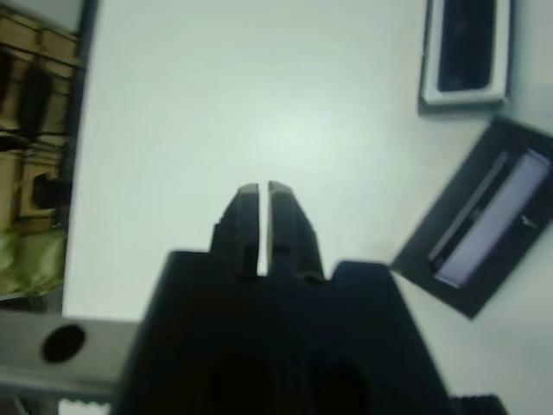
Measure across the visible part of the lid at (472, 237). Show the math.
Real size ~ 10.8 cm
Opposite edges: (432, 294), (546, 136)
Apparent size = sqrt((546 - 432)**2 + (294 - 136)**2) = 195 px
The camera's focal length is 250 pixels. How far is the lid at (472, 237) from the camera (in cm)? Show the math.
Depth = focal length * real size / apparent size = 250 * 10.8 / 195 = 13.8 cm
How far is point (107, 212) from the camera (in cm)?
41.3
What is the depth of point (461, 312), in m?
0.15
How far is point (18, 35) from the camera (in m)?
1.80
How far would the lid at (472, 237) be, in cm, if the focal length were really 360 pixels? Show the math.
Depth = focal length * real size / apparent size = 360 * 10.8 / 195 = 19.9 cm
